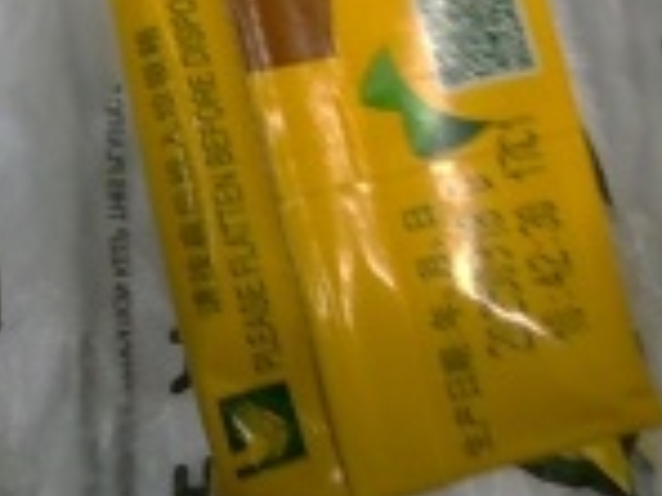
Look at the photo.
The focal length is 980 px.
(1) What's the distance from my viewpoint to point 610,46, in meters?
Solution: That's 0.192 m.
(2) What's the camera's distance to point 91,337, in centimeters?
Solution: I'd say 18.4 cm.
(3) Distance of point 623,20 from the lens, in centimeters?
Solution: About 19.1 cm from the camera.
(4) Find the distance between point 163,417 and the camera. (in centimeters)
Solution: The camera is 18.4 cm from point 163,417.
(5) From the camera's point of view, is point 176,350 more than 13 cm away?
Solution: Yep.
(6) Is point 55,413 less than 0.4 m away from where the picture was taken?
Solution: Yep.
